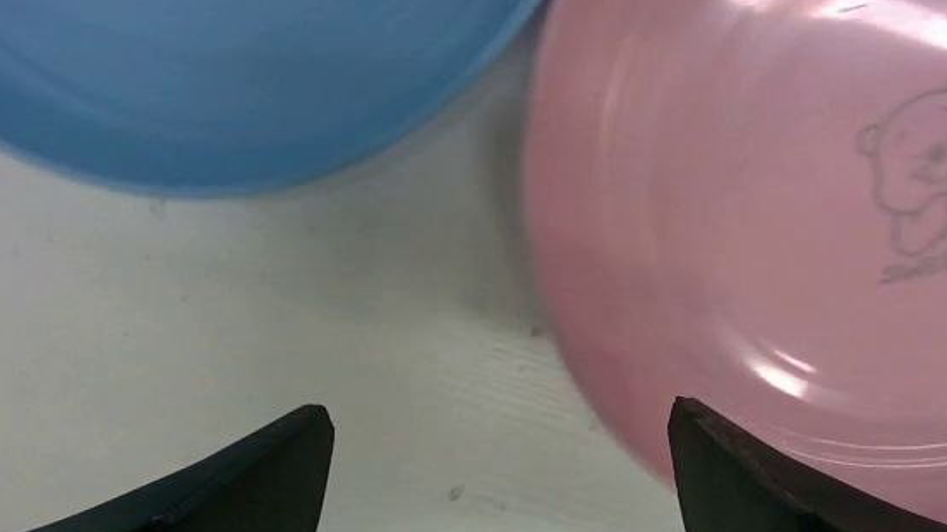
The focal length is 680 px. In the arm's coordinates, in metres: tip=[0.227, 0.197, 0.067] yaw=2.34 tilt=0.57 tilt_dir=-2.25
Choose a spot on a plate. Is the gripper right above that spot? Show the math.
Plate: pixel (174, 52)
Spot straight below the gripper: (517, 348)
Gap right in the image ≈ -0.084 m
Gap up in the image ≈ 0.080 m
Image right, in the arm's axes = (cos(yaw), sin(yaw)) = (cos(2.34), sin(2.34)) = (-0.696, 0.718)
Image up, in the arm's axes = (-sin(yaw), cos(yaw)) = (-0.718, -0.696)
Move = gap right * image right + gap up * image up = -0.084 * (-0.696, 0.718) + 0.080 * (-0.718, -0.696) = (0.001, -0.116) m
New position = tip + move = (0.227, 0.197) + (0.001, -0.116) = (0.228, 0.081) m
Distance to move = sqrt(0.001^2 + (-0.116)^2) = 0.116 m
Lined up (within 0.02 m)? 0.116 >= 0.02, so no
